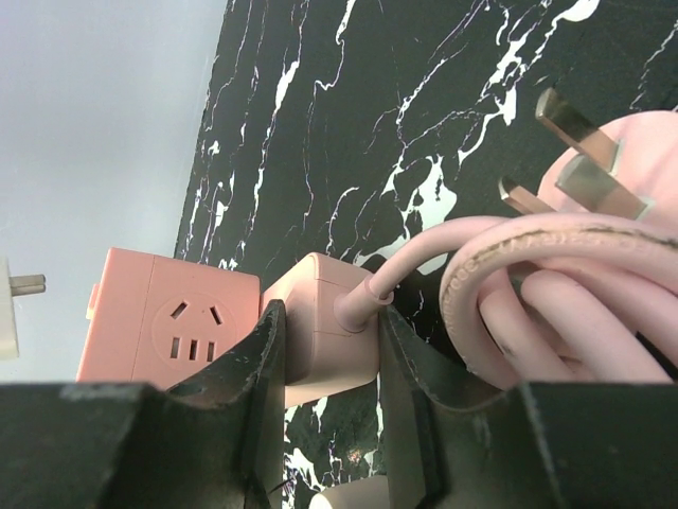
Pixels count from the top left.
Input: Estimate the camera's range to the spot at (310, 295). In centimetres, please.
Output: 13.6 centimetres
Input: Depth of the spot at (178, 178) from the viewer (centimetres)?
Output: 39.5 centimetres
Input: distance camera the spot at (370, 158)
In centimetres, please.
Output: 16.5 centimetres
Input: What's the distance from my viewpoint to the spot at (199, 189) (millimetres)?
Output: 325 millimetres
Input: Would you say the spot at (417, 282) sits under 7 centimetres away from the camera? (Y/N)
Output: N
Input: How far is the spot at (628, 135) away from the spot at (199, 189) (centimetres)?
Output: 29.6 centimetres
